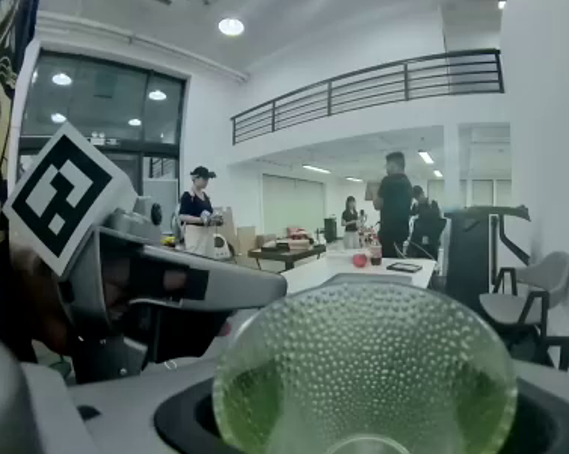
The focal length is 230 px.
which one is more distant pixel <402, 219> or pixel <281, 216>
pixel <281, 216>
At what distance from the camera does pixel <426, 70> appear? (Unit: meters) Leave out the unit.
2.83
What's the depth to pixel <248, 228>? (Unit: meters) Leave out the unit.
6.79
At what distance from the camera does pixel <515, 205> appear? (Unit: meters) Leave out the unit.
1.76
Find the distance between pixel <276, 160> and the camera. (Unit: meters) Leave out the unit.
6.26
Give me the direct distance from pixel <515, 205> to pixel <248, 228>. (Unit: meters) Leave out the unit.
6.21
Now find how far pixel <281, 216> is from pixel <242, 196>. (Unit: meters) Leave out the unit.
1.40
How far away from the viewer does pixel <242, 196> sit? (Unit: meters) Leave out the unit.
6.94
